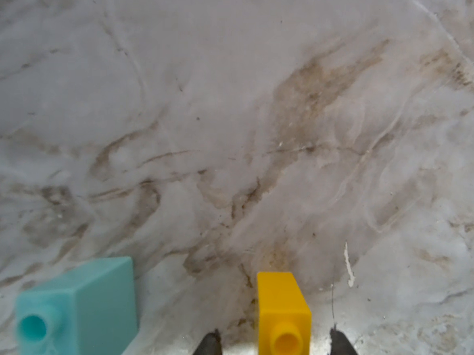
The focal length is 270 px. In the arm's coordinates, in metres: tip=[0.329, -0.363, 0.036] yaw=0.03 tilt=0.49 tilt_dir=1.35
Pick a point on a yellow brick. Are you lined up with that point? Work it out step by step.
Yellow brick: at (282, 318)
Spot straight below the gripper: (277, 346)
Gap right in the picture: about -0.001 m
Gap up in the picture: about 0.016 m
Picture right, in the arm's axes = (cos(yaw), sin(yaw)) = (cos(0.03), sin(0.03)) = (1.000, 0.030)
Picture up, in the arm's axes = (-sin(yaw), cos(yaw)) = (-0.030, 1.000)
Move = gap right * picture right + gap up * picture up = -0.001 * (1.000, 0.030) + 0.016 * (-0.030, 1.000) = (-0.001, 0.016) m
Goal = tip + move = (0.329, -0.363) + (-0.001, 0.016) = (0.328, -0.347) m
Distance to move = sqrt((-0.001)^2 + 0.016^2) = 0.016 m
Lined up (within 0.02 m)? 0.016 < 0.02, so yes
